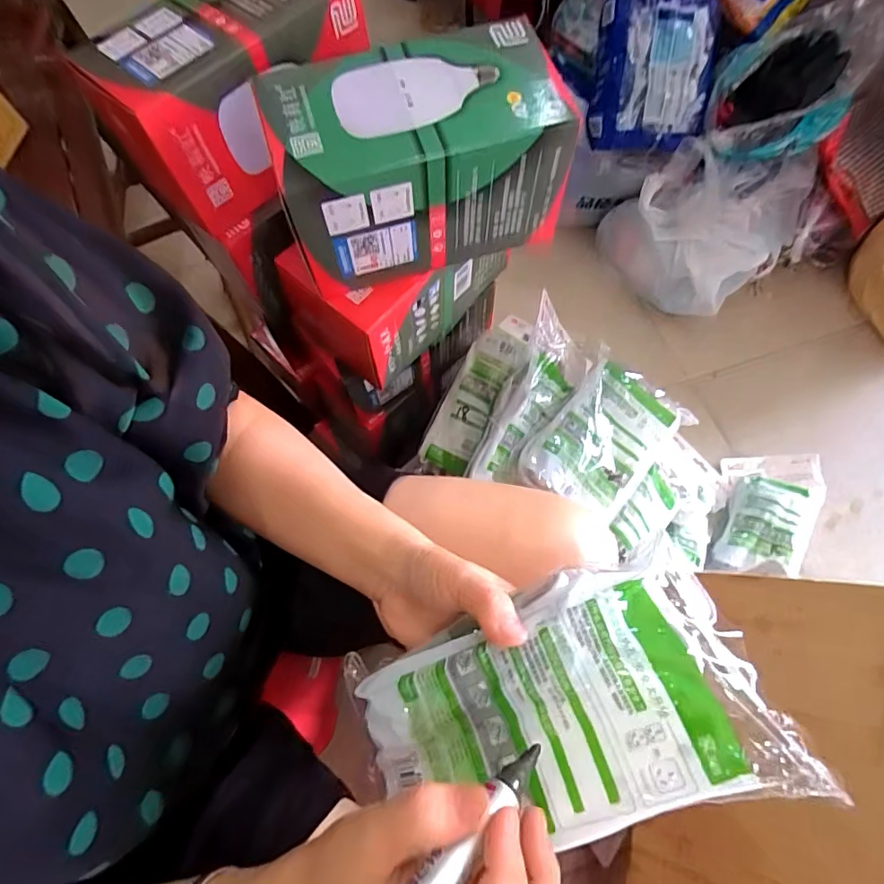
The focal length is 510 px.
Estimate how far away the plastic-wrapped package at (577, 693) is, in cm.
26.7
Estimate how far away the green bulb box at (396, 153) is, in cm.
41.6
